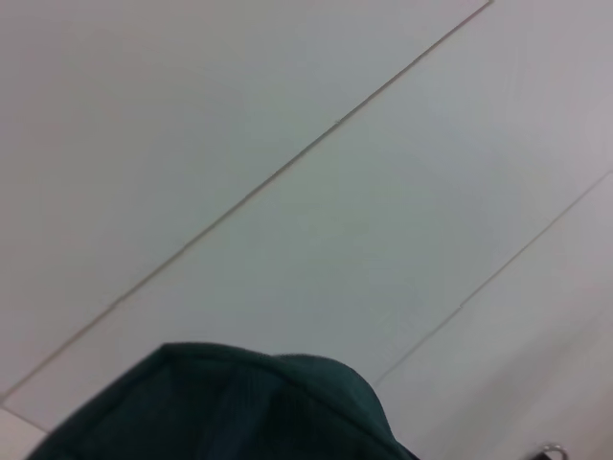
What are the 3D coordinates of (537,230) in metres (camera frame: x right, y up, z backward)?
(0.321, 0.003, -0.795)

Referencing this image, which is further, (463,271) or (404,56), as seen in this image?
(463,271)

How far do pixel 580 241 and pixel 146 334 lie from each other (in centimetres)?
68.2

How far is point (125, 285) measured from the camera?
0.464 metres

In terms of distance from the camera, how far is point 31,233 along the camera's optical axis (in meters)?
0.401

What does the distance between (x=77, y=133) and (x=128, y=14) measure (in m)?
0.083

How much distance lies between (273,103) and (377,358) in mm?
394

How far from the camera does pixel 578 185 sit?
796 millimetres

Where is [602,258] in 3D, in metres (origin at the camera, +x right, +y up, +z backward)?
(0.498, -0.042, -0.970)

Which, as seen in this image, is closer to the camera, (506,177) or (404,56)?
(404,56)

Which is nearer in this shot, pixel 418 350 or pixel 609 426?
pixel 418 350

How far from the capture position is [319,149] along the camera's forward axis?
50.5 cm

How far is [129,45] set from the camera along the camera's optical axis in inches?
14.84

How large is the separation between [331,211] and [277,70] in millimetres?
156

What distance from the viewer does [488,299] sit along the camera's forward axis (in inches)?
32.12

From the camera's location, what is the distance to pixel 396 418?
0.838m

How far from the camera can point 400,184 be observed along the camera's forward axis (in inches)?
23.12

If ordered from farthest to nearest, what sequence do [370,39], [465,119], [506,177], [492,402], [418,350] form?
[492,402] → [418,350] → [506,177] → [465,119] → [370,39]

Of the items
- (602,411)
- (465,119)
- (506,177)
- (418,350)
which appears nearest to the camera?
(465,119)

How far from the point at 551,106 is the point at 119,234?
0.498 meters

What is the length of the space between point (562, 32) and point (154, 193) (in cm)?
45.8

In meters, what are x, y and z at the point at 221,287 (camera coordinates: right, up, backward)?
(-0.070, -0.048, -0.522)

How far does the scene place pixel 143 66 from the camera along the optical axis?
388mm
